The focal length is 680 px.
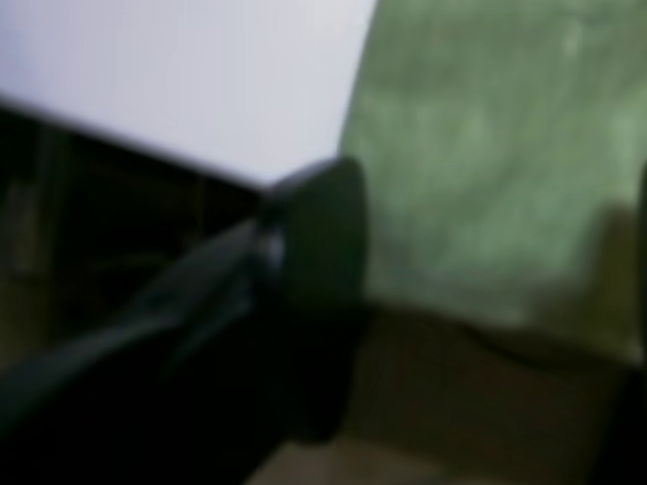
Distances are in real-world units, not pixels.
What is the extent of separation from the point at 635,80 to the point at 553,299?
48mm

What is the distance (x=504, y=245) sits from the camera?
0.14m

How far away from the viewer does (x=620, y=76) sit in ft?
0.41

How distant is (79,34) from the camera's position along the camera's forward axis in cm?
15.7

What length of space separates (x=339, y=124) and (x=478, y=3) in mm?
37

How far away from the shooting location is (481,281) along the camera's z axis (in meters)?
0.14

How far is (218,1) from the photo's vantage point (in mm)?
146

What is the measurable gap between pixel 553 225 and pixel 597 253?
0.01m

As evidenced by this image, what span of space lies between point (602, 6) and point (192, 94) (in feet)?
0.28

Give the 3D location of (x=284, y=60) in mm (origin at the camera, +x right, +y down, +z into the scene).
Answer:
(-7, -37, 144)

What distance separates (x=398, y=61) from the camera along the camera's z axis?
137mm

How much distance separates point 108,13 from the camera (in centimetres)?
15.4

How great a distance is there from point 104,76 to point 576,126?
97 mm

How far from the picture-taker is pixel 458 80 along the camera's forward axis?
0.13 metres

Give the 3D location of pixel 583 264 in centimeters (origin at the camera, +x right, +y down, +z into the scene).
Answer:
(5.3, 0.5, 13.2)

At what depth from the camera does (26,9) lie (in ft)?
0.52

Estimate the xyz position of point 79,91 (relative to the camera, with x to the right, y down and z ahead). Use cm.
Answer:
(-4.8, -3.1, 15.9)
